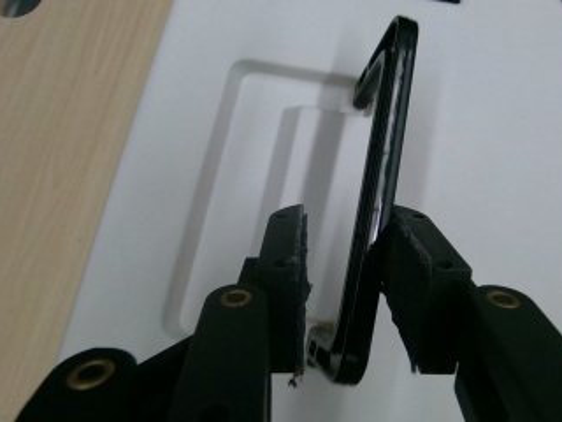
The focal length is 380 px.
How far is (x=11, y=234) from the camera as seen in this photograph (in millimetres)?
307

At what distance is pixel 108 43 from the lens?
0.336 metres

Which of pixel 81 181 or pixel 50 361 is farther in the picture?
pixel 81 181

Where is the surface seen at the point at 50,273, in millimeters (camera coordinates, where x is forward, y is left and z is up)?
(298, 171, -47)

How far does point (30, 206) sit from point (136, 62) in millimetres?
143

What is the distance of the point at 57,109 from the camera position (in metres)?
0.327

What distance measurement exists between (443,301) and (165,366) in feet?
0.177

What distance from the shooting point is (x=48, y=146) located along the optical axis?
1.050 ft

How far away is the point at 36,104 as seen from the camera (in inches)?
12.96

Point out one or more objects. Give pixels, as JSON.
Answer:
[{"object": "handle", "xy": [385, 150]}, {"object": "lid", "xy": [483, 132]}]

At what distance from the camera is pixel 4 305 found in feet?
0.969

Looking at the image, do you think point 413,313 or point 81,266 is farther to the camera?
point 81,266

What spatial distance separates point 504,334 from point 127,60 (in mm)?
350

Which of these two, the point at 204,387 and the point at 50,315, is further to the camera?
the point at 50,315

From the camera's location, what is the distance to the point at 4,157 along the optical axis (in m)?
0.321

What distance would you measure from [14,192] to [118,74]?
124 mm

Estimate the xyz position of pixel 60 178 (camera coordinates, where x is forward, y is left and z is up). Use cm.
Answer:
(31.4, 17.2, 2.6)

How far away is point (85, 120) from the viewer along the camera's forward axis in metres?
0.323
